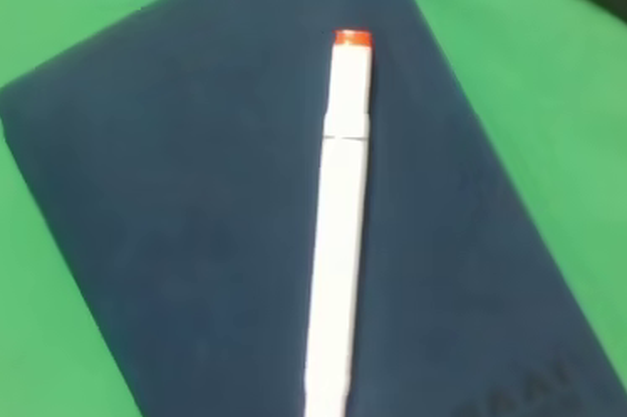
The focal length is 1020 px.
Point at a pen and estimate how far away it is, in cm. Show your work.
Position in the image: (337, 253)
Endpoints: (314, 253), (359, 256)
Span in the image = sqrt((359 - 314)**2 + (256 - 253)**2) = 45 px
Real span ~ 1.6 cm
Distance from the camera = focal length * real span / span in the image = 1020 * 1.6 / 45 = 36.3 cm
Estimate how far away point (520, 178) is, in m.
0.373
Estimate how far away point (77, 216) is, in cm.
39.2
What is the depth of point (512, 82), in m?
0.374
